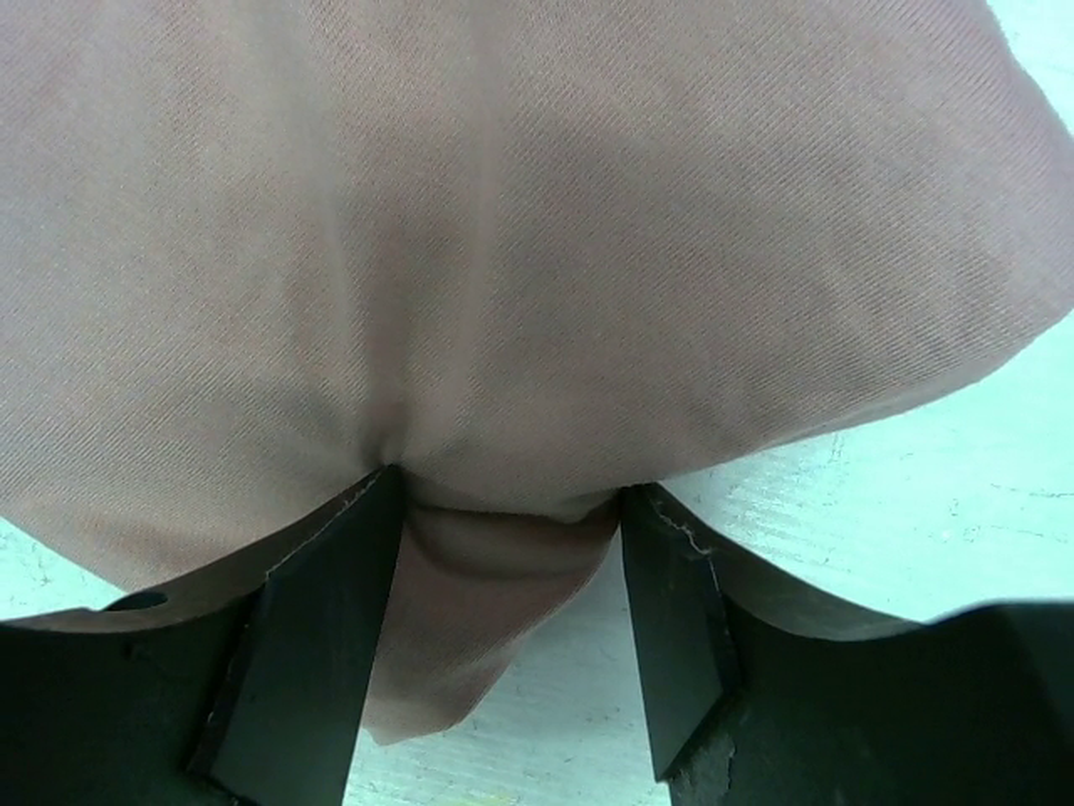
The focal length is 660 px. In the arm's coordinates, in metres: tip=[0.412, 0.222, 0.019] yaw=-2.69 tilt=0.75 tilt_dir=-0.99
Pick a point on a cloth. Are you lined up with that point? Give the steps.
Cloth: at (546, 256)
Spot straight below the gripper: (509, 486)
Offset right in the image ≈ 0.010 m
Offset up in the image ≈ 0.048 m
Image right, in the arm's axes = (cos(yaw), sin(yaw)) = (cos(-2.69), sin(-2.69)) = (-0.900, -0.436)
Image up, in the arm's axes = (-sin(yaw), cos(yaw)) = (0.436, -0.900)
Move = offset right · image right + offset up · image up = 0.010 · (-0.900, -0.436) + 0.048 · (0.436, -0.900) = (0.012, -0.048) m
Target = tip + move = (0.412, 0.222) + (0.012, -0.048) = (0.424, 0.174) m
Length of the move = √(0.012² + (-0.048)²) = 0.049 m
Lined up (within 0.02 m)? 0.049 ≥ 0.02, so no
